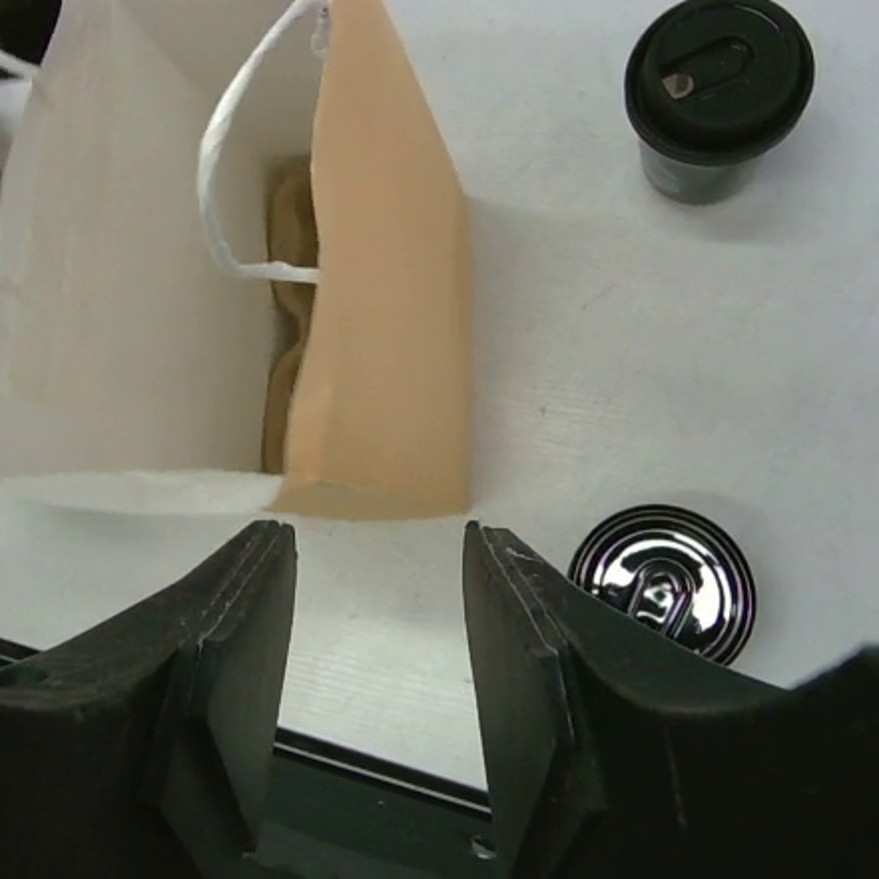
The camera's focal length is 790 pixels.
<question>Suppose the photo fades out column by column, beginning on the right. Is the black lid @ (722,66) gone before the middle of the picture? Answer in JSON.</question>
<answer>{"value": "yes"}</answer>
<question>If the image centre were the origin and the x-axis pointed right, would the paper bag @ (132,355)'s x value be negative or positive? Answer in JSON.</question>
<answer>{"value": "negative"}</answer>
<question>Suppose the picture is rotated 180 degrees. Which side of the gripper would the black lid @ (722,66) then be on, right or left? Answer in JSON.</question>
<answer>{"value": "left"}</answer>
